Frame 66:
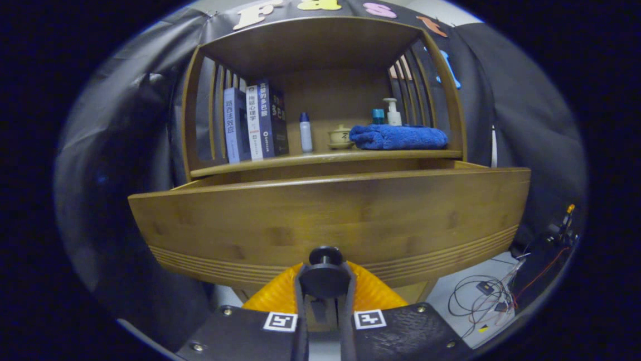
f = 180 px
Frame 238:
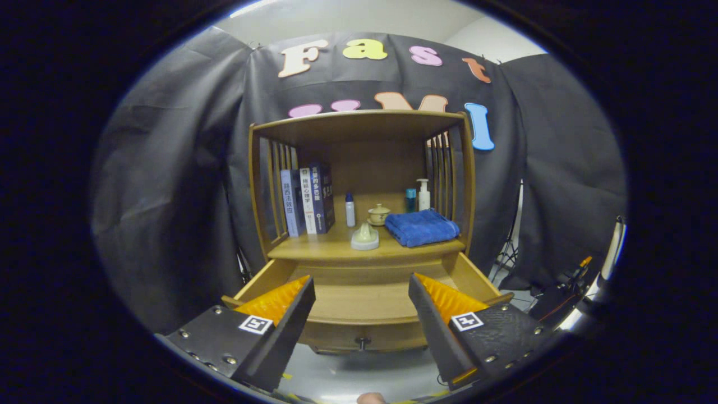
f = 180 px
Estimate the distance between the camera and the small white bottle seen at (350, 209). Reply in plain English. Roughly 0.655m.
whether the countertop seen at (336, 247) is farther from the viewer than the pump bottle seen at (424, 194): no
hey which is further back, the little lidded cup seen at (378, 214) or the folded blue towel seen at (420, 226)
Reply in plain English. It's the little lidded cup.
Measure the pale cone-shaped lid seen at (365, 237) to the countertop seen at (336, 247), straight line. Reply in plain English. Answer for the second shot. About 0.088m apart.
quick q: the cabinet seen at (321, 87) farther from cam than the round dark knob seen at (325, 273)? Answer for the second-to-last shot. yes
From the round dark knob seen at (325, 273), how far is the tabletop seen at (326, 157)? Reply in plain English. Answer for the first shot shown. It comes to 0.209m.
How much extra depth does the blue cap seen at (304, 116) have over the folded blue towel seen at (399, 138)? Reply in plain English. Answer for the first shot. Looks like 0.219m.
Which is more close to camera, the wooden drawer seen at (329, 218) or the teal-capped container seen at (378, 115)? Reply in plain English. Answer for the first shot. Should be the wooden drawer.
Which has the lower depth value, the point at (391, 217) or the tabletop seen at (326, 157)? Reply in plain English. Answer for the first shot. It's the point at (391, 217).
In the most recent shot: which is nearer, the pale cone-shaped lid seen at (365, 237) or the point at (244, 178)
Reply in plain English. The pale cone-shaped lid seen at (365, 237) is closest.
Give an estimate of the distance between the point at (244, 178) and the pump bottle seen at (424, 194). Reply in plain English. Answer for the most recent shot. Around 0.748m, point to point.
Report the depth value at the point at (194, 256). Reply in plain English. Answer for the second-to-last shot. Close to 0.147m.
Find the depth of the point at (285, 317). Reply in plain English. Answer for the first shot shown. That's 0.057m.
